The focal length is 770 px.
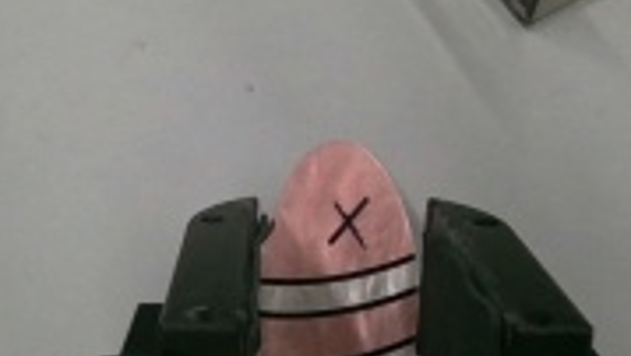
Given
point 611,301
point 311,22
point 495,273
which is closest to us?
point 495,273

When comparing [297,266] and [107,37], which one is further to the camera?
[107,37]

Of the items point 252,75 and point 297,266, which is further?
point 252,75

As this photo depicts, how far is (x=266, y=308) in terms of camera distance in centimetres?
9.2

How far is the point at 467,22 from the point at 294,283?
73 mm

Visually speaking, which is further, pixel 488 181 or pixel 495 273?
pixel 488 181

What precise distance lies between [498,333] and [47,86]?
0.098 meters

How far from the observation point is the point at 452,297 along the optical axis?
0.274 feet

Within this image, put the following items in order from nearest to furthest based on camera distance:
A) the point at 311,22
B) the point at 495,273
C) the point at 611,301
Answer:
the point at 495,273
the point at 611,301
the point at 311,22

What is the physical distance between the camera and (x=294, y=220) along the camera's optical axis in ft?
0.312

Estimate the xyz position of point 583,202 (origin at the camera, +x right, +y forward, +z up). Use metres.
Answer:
(0.044, 0.130, -0.004)

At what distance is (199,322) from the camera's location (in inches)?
2.72

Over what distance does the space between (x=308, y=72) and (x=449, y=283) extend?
0.213 feet

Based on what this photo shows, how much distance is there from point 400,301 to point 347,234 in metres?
0.010

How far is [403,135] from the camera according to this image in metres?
0.135

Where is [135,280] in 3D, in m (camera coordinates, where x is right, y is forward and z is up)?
(-0.029, 0.123, -0.017)

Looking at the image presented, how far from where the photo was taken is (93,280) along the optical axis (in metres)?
0.123

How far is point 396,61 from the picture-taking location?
0.141 m

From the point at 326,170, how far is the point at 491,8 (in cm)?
6.5

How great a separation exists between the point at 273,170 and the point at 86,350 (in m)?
0.043

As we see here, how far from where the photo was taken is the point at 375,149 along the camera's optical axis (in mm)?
134

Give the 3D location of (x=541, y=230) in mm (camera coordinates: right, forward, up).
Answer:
(37, 128, -9)

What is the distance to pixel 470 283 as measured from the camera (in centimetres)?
7.9
